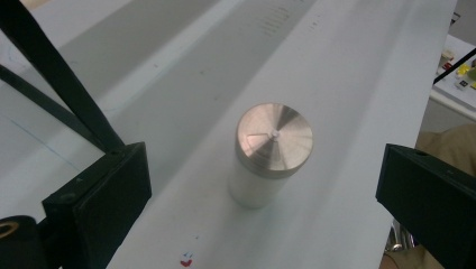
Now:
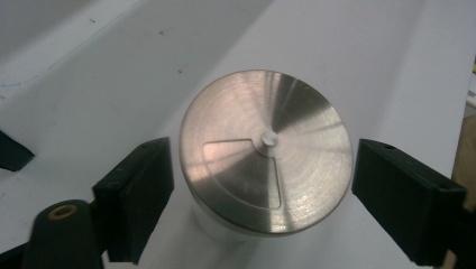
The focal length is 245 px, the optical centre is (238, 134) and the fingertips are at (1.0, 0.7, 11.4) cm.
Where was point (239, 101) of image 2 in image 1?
[261, 117]
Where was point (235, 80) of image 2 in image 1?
[258, 108]
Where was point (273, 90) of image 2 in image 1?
[278, 112]
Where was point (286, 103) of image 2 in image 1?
[284, 118]
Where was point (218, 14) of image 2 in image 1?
[240, 56]
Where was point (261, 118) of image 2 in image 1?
[271, 125]
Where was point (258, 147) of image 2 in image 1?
[270, 137]
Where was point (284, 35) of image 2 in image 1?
[288, 69]
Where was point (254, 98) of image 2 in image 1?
[268, 116]
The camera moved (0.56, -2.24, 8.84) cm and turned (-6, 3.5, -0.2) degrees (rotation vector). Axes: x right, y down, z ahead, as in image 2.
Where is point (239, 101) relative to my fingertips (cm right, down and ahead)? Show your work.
Match in image 1: (261, 117)
Lens distortion: small, but there's too little parallax to triangulate reliably
Depth: about 13.3 cm
Right of the camera = (x - centre x) * depth / focal length = (239 - 238) * 13.3 / 245 = 0.1 cm
Down from the camera = (y - centre y) * depth / focal length = (101 - 134) * 13.3 / 245 = -1.8 cm
Offset = (right, down, depth) - fingertips = (0.1, -1.8, 13.3) - (1.0, 0.7, 11.4) = (-0.9, -2.5, 1.9) cm
Between the fingers? no
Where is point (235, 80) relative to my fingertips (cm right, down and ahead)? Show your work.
Match in image 1: (258, 108)
Lens distortion: small
With the camera's turn undone = (258, 108) rotated by (6, -3.5, 0.2) degrees = (243, 82)
Shift in x = 243 - 235 = 8 px, too small to triangulate
Depth: about 13.8 cm
Right of the camera = (x - centre x) * depth / focal length = (235 - 238) * 13.8 / 245 = -0.2 cm
Down from the camera = (y - centre y) * depth / focal length = (80 - 134) * 13.8 / 245 = -3.0 cm
Offset = (right, down, depth) - fingertips = (-0.2, -3.0, 13.8) - (1.0, 0.7, 11.4) = (-1.2, -3.7, 2.4) cm
Between the fingers? no
